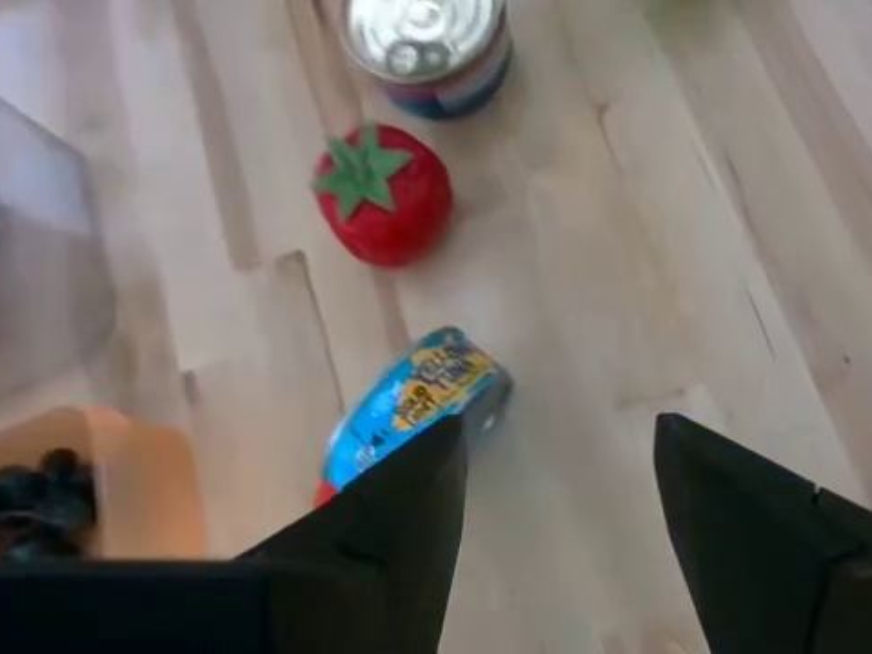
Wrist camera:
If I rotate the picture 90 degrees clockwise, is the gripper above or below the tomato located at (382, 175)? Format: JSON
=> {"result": "below"}
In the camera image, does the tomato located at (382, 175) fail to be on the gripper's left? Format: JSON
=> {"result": "no"}
